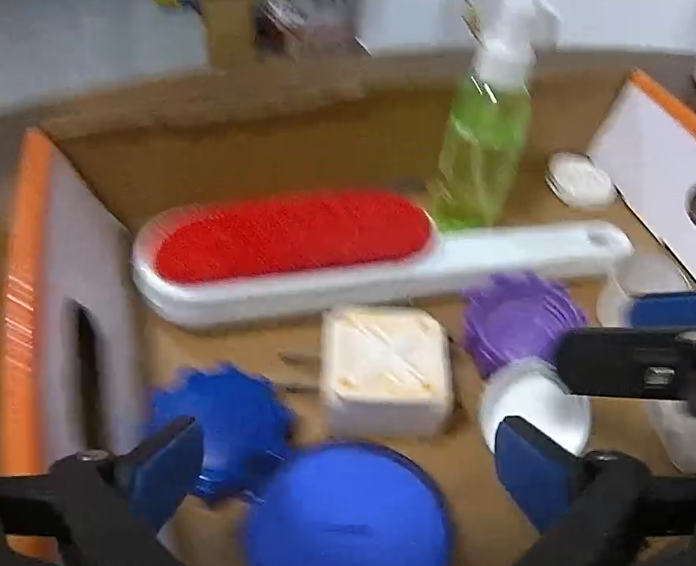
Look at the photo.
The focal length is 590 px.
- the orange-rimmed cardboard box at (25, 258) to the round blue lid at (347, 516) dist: 13 cm
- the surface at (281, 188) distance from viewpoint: 28 cm
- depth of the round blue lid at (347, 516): 17 cm
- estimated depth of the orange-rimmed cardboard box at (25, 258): 17 cm
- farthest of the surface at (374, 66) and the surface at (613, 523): the surface at (374, 66)
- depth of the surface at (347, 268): 24 cm
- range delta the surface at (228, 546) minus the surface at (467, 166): -8 cm
